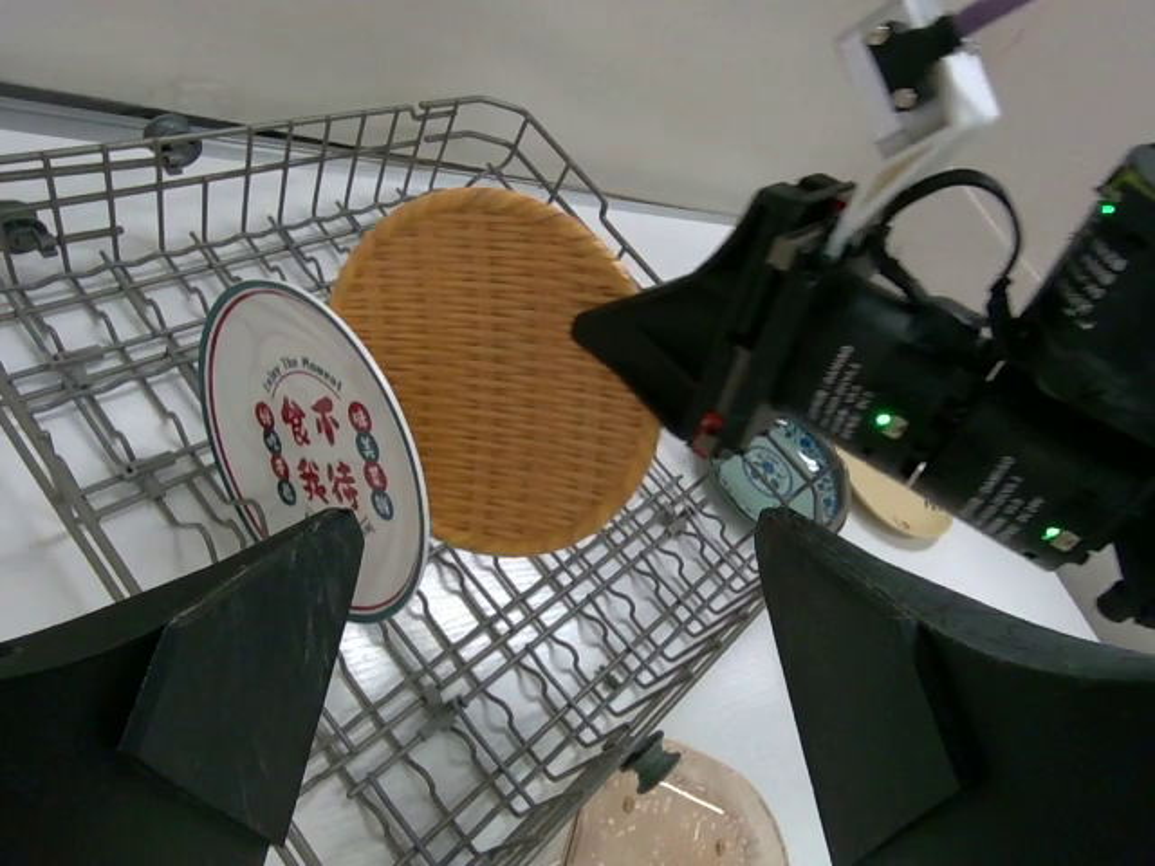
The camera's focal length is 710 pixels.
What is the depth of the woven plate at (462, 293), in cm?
32.3
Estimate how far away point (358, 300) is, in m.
0.339
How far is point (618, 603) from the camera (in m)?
0.482
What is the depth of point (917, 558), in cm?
64.8
